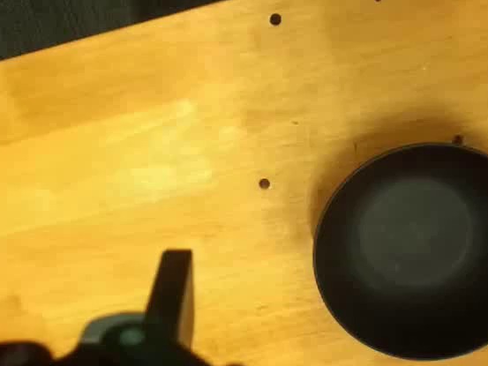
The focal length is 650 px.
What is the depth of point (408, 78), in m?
0.518
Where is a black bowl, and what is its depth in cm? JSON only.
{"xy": [429, 237], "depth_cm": 54.5}
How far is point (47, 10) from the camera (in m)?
1.319
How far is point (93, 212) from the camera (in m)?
0.571
